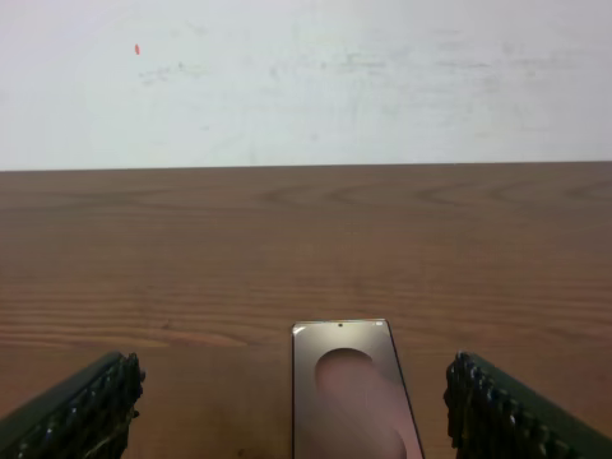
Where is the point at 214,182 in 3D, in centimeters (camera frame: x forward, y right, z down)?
(58.1, -12.9, -6.6)

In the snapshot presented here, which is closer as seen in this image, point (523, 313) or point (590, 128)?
point (523, 313)

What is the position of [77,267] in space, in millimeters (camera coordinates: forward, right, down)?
(413, -233, 38)

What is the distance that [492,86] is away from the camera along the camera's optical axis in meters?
0.583

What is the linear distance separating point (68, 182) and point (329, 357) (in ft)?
1.582

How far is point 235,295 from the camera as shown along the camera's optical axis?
37.9cm

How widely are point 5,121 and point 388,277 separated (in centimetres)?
58.3

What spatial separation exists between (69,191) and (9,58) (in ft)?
0.638

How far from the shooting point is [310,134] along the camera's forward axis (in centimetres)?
60.9

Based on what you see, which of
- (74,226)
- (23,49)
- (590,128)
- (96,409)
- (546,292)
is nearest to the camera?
(96,409)

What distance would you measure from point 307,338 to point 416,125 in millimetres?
397

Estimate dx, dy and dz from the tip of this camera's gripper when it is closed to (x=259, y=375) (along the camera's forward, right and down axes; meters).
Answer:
(0.207, -0.031, 0.073)

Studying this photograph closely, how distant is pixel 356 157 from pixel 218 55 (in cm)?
24.2

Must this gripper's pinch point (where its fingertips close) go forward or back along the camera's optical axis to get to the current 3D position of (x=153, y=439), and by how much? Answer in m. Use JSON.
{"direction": "forward", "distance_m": 0.165}

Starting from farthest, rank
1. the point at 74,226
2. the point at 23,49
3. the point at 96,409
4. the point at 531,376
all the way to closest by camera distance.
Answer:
the point at 23,49 > the point at 74,226 > the point at 531,376 > the point at 96,409

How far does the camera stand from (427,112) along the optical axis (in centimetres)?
59.8

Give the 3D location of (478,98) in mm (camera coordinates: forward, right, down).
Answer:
(591, 244, -185)

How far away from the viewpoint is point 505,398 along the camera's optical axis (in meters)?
0.076

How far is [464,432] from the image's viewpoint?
0.092 meters

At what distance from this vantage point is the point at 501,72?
0.574 meters

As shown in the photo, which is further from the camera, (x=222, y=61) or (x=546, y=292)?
(x=222, y=61)

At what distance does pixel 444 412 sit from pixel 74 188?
1.779 ft

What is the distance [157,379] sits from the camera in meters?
0.298

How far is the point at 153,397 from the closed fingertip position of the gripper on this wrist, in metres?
0.233

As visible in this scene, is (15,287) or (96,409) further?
(15,287)

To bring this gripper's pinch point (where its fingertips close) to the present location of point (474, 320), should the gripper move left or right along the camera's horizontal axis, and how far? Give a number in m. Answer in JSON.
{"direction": "right", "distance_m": 0.145}

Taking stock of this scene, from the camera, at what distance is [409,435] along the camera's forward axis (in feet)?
0.865
